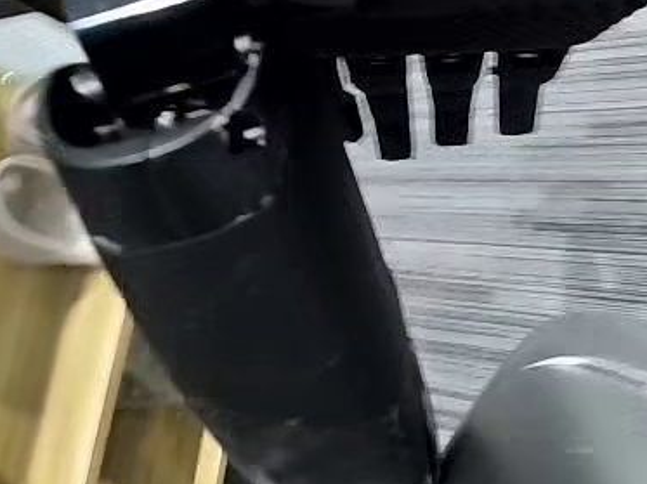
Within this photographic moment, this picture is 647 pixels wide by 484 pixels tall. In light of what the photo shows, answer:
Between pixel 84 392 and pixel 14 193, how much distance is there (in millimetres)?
219

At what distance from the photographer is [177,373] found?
0.079 meters

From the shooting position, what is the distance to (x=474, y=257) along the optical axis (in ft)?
2.240

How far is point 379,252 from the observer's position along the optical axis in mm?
79

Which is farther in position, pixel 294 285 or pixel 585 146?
pixel 585 146

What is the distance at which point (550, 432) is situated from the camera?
100mm

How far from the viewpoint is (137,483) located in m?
0.737

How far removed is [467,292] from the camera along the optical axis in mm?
679

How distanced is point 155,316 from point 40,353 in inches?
23.25

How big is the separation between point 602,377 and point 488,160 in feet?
2.071

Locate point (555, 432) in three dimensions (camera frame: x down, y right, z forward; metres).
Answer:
(0.037, 0.045, 0.100)

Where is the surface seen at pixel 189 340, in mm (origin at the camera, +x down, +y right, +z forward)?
(13, -17, 73)

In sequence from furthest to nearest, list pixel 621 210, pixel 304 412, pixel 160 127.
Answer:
1. pixel 621 210
2. pixel 304 412
3. pixel 160 127

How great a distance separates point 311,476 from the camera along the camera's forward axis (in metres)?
0.089

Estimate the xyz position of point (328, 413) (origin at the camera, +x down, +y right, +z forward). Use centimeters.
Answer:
(2.5, 0.1, 8.1)

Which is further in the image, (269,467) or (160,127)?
(269,467)

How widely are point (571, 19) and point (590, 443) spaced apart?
7.8 cm

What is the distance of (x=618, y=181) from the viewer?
1.985ft

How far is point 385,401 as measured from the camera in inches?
3.25

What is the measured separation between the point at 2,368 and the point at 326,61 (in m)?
0.666

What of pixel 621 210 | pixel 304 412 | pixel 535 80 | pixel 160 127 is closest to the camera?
pixel 160 127

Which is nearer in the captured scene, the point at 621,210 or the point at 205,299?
the point at 205,299

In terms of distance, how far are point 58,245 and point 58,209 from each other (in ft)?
0.138
